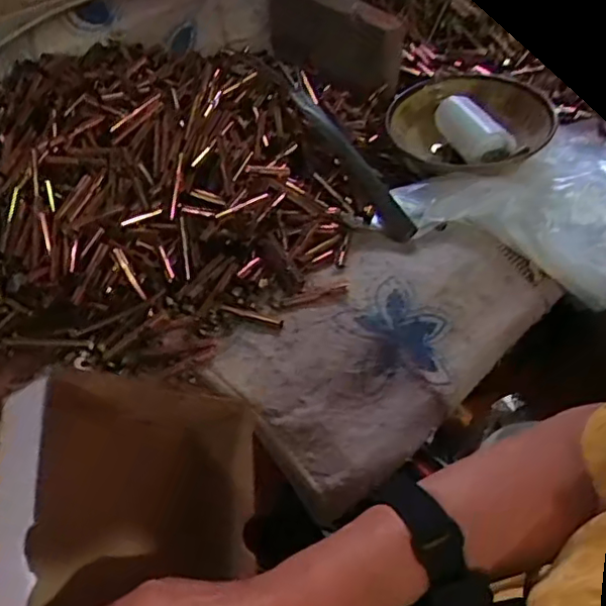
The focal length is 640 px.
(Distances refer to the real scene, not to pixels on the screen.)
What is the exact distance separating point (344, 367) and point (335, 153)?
10.64 inches

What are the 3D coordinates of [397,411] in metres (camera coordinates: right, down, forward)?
(0.084, 0.097, 0.577)

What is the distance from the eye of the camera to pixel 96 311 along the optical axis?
0.613 meters

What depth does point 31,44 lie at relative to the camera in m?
0.792

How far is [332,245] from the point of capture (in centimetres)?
68.2

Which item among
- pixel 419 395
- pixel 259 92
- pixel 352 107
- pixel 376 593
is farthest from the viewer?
pixel 352 107

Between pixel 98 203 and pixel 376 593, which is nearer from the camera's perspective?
pixel 376 593

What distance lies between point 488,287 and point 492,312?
3.1 centimetres

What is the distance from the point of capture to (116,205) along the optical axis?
2.083 feet

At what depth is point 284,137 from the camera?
711 mm

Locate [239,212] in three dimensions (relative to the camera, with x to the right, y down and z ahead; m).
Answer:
(-0.062, -0.089, 0.637)

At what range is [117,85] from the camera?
706 millimetres

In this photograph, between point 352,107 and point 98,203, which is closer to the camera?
point 98,203

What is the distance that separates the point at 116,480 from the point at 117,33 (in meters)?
0.670

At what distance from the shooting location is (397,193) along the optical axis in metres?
0.719

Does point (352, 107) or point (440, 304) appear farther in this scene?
point (352, 107)

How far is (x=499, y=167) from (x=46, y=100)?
0.504m

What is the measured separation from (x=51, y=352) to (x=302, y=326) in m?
0.234

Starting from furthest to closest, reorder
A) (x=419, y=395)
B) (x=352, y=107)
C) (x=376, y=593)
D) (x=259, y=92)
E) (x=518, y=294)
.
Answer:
(x=352, y=107), (x=259, y=92), (x=518, y=294), (x=419, y=395), (x=376, y=593)

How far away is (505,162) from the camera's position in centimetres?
72.4

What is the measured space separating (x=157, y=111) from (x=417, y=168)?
0.308m

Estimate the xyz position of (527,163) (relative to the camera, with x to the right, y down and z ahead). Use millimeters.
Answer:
(257, -160, 736)

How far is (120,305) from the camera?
63.6 centimetres
